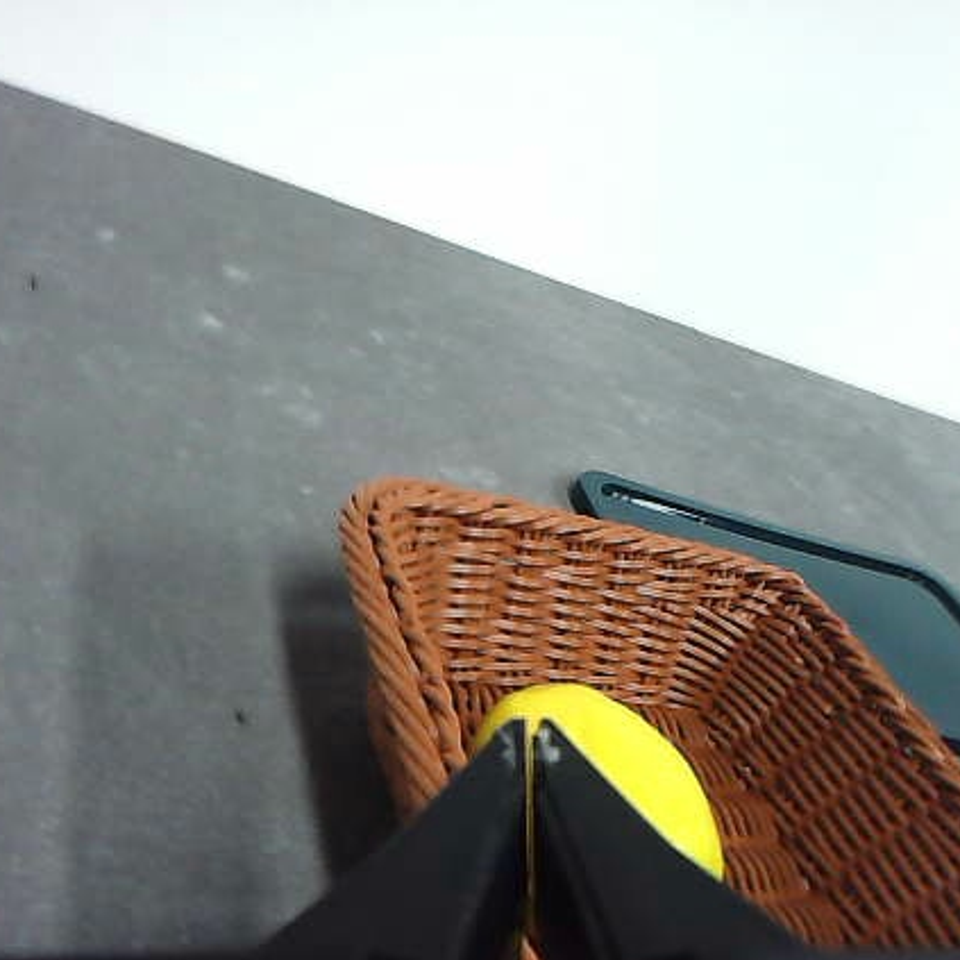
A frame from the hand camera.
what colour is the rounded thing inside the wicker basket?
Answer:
it's bright yellow.
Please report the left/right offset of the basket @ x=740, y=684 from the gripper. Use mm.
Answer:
78 right
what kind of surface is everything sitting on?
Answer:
a grey, slightly mottled flat surface
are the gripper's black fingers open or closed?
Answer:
they're closed, or very nearly so, with the tips almost touching.
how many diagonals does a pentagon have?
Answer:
a pentagon has five diagonals.
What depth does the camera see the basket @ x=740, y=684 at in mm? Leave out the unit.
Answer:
383
